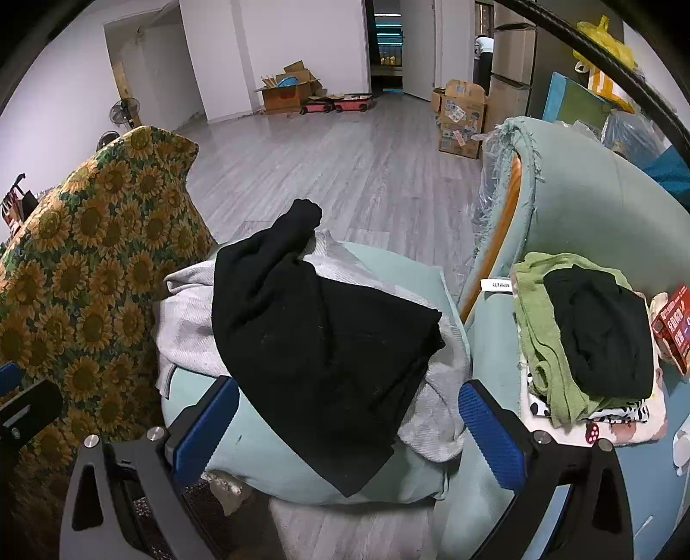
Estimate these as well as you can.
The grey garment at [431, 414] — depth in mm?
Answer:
296 mm, roughly.
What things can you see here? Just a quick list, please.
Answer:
Clothes, teal seats, sunflower fabric, cardboard boxes, a fan, plastic bags, a gripper
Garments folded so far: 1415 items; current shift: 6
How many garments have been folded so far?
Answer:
So far, 1415 items have been folded.
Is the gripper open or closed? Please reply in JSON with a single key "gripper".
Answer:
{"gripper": "open"}
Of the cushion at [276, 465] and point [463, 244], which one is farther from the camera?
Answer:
Point [463, 244] is further away.
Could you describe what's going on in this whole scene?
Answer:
A two-fingered gripper is held over a pale teal seat with black and grey clothing lying on it. A sunflower-patterned piece of furniture stands to the left, and a teal sofa with a stack of folded fabric is to the right. Behind them is a room with a grey wood-look floor, white walls and some cardboard boxes.
